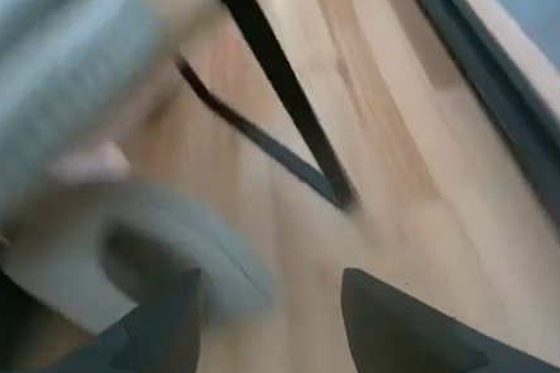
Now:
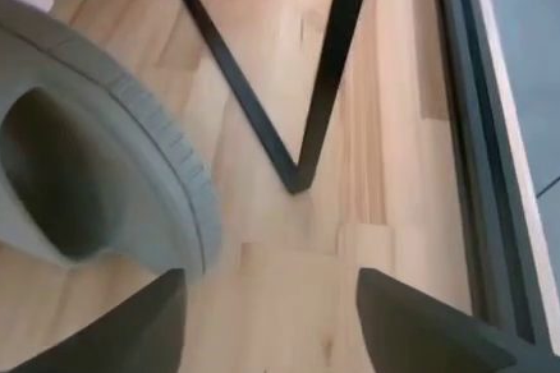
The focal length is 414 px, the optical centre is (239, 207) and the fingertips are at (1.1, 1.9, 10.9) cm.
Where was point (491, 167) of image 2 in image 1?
[522, 118]
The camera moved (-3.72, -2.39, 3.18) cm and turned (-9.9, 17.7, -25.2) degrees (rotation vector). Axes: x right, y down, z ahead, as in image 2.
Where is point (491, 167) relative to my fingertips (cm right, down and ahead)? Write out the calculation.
Match in image 1: (522, 118)
Lens distortion: small
Corrected for the turn = (522, 118) rotated by (9.9, -17.7, 25.2) degrees = (394, 151)
Parallax in x = 394 - 491 = -97 px
Pixels from centre = 394 - 239 = 155 px
Depth = (focal length * move right - pixels from centre * move ahead) / parallax = (414 * (-3.72) - 155 * 3.18) / (-97) = (-1540.08 - 492.9) / (-97) = -2032.98 / (-97) = 21.0 cm
Right of the camera: about 13.0 cm
Down from the camera: about -2.0 cm
Offset = (right, down, depth) - fingertips = (13.0, -2.0, 21.0) - (1.1, 1.9, 10.9) = (11.9, -3.9, 10.1) cm
Is that point where the fingertips would close? no
